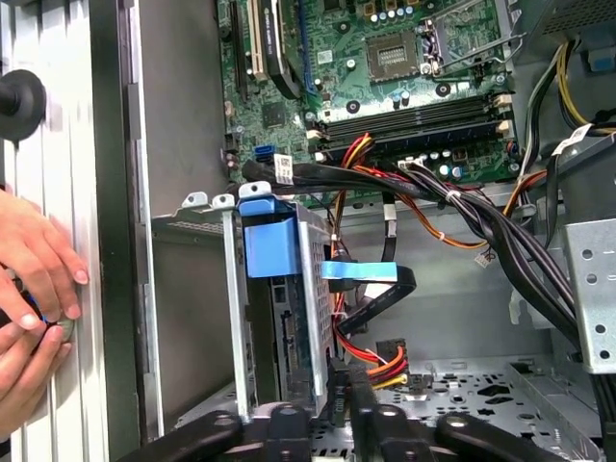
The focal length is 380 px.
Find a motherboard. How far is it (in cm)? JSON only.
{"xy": [321, 72], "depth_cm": 33.7}
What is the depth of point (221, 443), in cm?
9.5
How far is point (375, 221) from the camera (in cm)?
33.3
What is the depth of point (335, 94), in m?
0.333
